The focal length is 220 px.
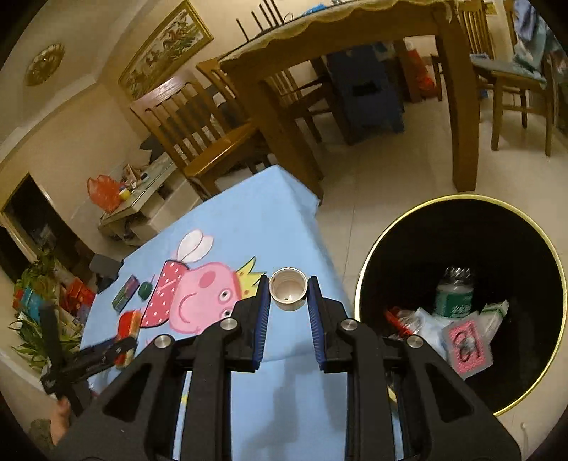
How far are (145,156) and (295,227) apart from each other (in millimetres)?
3640

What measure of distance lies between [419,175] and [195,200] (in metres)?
1.499

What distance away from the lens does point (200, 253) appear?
0.313 metres

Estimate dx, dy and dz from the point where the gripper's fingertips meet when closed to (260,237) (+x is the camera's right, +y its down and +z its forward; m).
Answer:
(-0.036, -0.026, 0.149)

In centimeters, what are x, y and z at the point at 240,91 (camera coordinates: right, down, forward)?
(-17.0, -50.6, 67.8)

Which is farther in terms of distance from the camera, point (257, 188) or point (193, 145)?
point (193, 145)

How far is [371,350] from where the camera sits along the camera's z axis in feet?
0.198

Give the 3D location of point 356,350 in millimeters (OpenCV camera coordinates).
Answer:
(23, 41, 62)

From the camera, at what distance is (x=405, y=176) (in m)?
0.910

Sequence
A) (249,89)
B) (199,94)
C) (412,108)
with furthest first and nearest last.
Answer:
(412,108) → (199,94) → (249,89)

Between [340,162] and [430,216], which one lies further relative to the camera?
[340,162]

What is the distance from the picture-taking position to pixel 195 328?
0.691ft

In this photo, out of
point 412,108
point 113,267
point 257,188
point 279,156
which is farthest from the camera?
point 412,108

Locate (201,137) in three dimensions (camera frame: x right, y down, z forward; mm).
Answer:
(-493, -527, 1107)

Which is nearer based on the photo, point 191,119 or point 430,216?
point 430,216

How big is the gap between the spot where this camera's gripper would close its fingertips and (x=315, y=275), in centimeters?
7.8

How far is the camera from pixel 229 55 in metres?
0.571

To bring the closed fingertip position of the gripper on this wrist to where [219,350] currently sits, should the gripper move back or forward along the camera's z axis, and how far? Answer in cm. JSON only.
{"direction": "back", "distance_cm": 6.8}

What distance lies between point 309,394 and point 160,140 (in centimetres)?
122.6

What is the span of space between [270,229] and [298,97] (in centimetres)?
105.6

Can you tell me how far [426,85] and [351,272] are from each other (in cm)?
178.4

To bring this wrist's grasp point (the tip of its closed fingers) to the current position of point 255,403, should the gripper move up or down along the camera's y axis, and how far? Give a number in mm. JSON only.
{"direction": "down", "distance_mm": 99}

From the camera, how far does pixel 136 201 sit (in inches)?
45.48

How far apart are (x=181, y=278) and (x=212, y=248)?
66mm

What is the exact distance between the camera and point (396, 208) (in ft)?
2.680

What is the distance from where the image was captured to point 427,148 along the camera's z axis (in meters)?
0.969

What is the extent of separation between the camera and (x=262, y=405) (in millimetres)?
125
